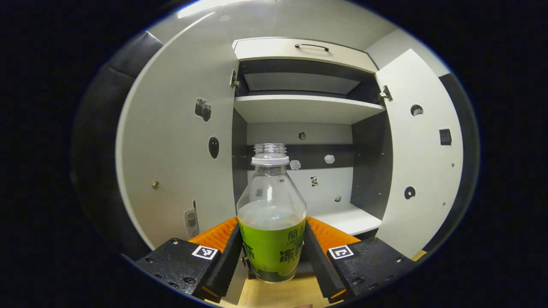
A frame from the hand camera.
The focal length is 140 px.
Please tell me the depth of the surface at [383, 152] as seen from the camera.
=> Around 34.5 cm.
Of the surface at [322, 145] and the surface at [226, 161], is the latter farther from the camera? Reply YES or NO.
=> NO
how far is it the surface at [258, 68] to the surface at [301, 119]
=> Around 27.3 cm, point to point.
Of the surface at [290, 153] and the surface at [258, 68], is the latter farther from the camera? Reply YES or NO.
=> NO
